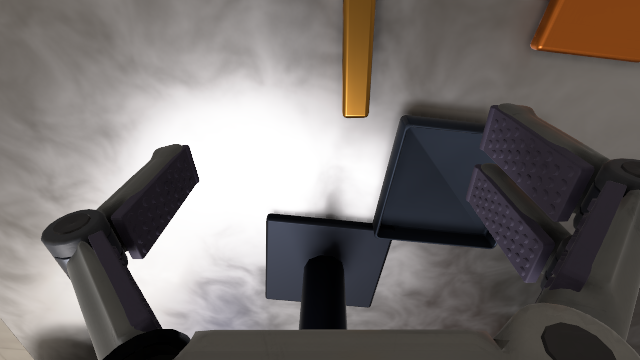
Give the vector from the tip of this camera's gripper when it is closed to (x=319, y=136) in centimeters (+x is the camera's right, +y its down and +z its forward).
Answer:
(-0.6, -3.1, 14.8)

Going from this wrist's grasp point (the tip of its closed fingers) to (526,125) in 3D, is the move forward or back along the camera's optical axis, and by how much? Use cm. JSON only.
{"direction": "back", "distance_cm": 3.2}

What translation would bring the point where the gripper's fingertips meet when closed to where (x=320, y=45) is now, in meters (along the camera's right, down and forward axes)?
(-0.005, -0.096, 0.106)

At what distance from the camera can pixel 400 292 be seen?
39.8 centimetres

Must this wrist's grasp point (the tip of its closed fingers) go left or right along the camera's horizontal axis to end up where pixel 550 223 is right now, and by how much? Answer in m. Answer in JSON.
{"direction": "right", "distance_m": 0.068}

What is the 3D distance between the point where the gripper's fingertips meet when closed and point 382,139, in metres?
0.160

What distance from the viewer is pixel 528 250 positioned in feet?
0.313

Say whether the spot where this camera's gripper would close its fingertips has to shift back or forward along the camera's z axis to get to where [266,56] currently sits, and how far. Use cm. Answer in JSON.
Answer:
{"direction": "forward", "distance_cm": 11.1}

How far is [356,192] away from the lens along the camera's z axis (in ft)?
1.023

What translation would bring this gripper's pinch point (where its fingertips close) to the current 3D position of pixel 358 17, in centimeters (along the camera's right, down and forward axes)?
(2.1, -10.2, 7.7)

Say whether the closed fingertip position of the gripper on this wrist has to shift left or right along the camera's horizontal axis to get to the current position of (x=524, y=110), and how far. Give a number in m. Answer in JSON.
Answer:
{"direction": "right", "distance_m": 0.066}

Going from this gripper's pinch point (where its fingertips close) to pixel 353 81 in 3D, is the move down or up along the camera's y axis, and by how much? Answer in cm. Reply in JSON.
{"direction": "up", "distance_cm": 6.6}

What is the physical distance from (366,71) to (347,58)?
1.7 cm

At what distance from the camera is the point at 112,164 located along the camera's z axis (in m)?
0.300

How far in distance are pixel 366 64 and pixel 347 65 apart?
14 mm

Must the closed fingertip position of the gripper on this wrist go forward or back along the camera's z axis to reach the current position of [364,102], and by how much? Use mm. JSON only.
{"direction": "forward", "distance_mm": 109}

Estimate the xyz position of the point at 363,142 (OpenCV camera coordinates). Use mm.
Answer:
(40, -35, 281)

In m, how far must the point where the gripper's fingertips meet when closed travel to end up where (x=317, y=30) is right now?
0.145

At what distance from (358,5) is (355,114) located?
7.7cm

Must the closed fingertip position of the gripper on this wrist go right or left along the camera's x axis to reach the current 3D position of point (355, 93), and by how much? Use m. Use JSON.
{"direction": "right", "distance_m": 0.022}
